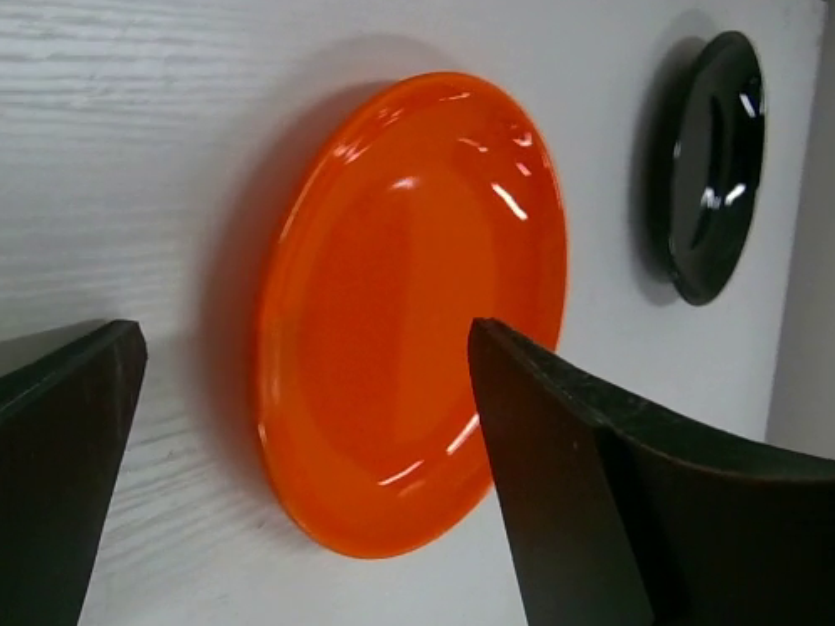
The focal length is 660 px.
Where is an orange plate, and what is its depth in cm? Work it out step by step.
Location: (409, 307)
Endpoints: (304, 531), (507, 94)
Size in pixels = √((507 − 304)² + (531 − 94)²) = 482 px
Actual size ≈ 14.5 cm
Depth = focal length × actual size ÷ size in pixels = 660 × 14.5 ÷ 482 = 19.9 cm
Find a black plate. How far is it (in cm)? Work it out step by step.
Location: (715, 165)
Endpoints: (701, 303), (731, 30)
Size in pixels = √((731 − 701)² + (303 − 30)²) = 275 px
Actual size ≈ 14.6 cm
Depth = focal length × actual size ÷ size in pixels = 660 × 14.6 ÷ 275 = 35.0 cm
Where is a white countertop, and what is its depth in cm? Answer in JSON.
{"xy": [36, 49], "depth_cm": 12.9}
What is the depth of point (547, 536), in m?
0.096
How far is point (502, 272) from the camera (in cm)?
24.1
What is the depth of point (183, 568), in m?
0.172
